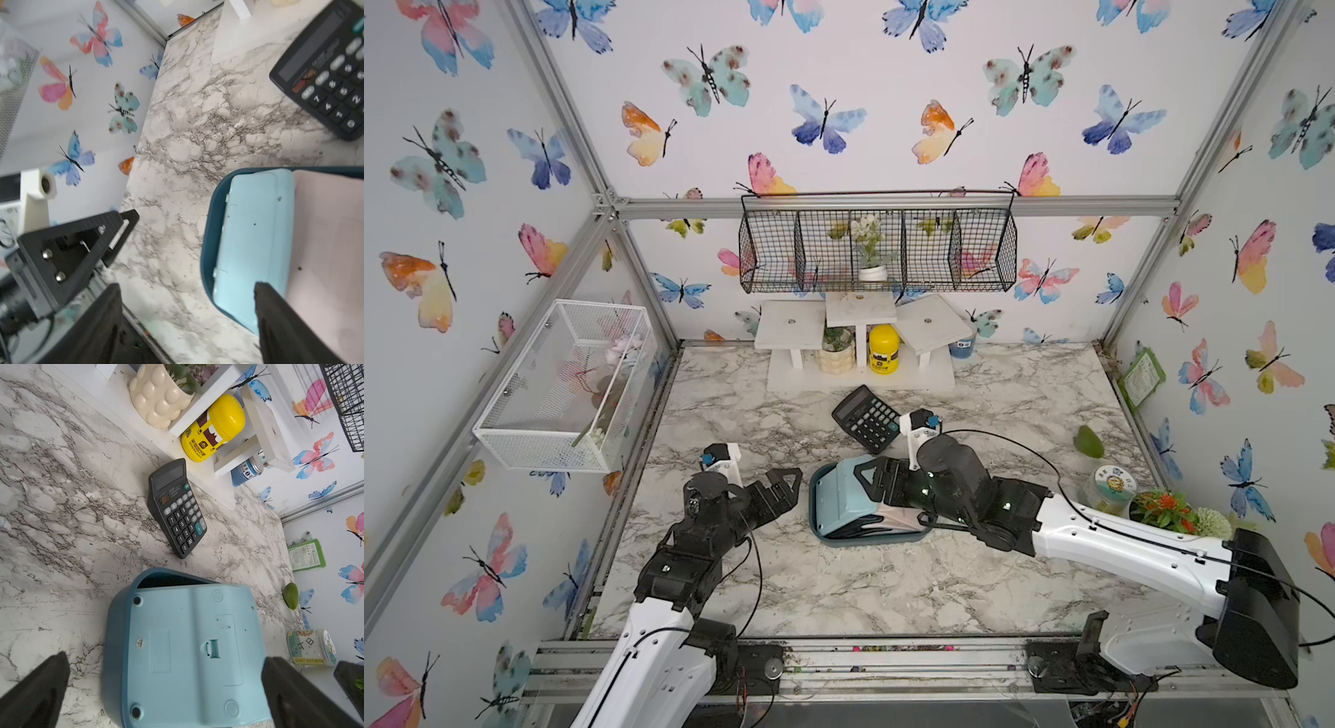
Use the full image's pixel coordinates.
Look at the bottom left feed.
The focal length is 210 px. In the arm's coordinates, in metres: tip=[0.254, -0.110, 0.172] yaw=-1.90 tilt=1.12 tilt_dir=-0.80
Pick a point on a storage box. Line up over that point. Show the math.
Storage box: pixel (113, 647)
Where the gripper would land: (50, 662)
Error right in the image ~ 0.044 m
Error up in the image ~ 0.012 m
Image right, in the arm's axes = (cos(yaw), sin(yaw)) = (cos(-1.90), sin(-1.90)) = (-0.323, -0.946)
Image up, in the arm's axes = (-sin(yaw), cos(yaw)) = (0.946, -0.323)
Move = error right * image right + error up * image up = 0.044 * (-0.323, -0.946) + 0.012 * (0.946, -0.323) = (-0.003, -0.045) m
Goal = tip + move = (0.254, -0.110) + (-0.003, -0.045) = (0.251, -0.155) m
Length of the move = sqrt((-0.003)**2 + (-0.045)**2) = 0.045 m
Already lined up (within 0.02 m)? 0.045 >= 0.02, so no
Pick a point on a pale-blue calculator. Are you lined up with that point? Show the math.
Pale-blue calculator: pixel (187, 647)
Where the gripper would land: (50, 662)
Error right in the image ~ 0.086 m
Error up in the image ~ 0.010 m
Image right, in the arm's axes = (cos(yaw), sin(yaw)) = (cos(-1.90), sin(-1.90)) = (-0.323, -0.946)
Image up, in the arm's axes = (-sin(yaw), cos(yaw)) = (0.946, -0.323)
Move = error right * image right + error up * image up = 0.086 * (-0.323, -0.946) + 0.010 * (0.946, -0.323) = (-0.018, -0.085) m
Goal = tip + move = (0.254, -0.110) + (-0.018, -0.085) = (0.236, -0.195) m
Length of the move = sqrt((-0.018)**2 + (-0.085)**2) = 0.087 m
Lined up (within 0.02 m)? 0.087 >= 0.02, so no
